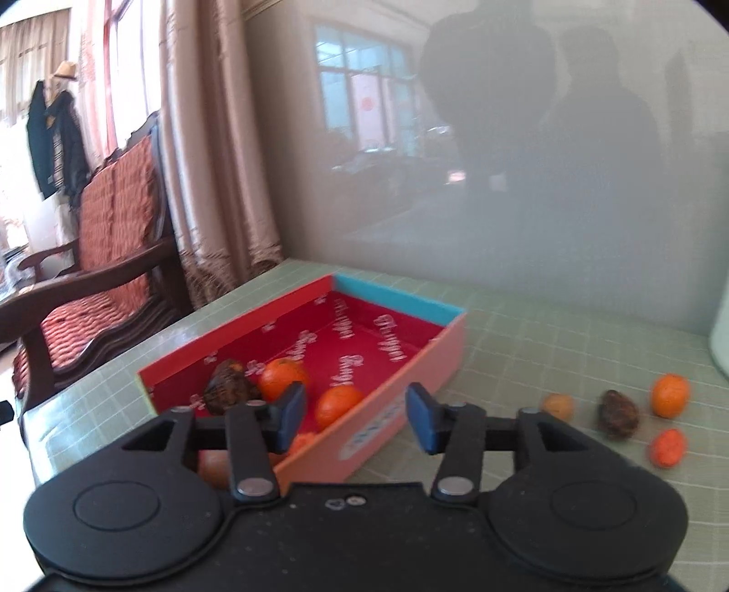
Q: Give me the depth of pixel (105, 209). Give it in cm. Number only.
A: 102.1
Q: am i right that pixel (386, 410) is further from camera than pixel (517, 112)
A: no
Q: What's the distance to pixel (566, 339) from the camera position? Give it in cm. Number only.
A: 32.0
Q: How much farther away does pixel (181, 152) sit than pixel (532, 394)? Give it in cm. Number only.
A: 25.8
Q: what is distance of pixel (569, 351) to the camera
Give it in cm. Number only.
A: 30.3
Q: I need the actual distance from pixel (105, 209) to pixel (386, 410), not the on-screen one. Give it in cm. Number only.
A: 136.6
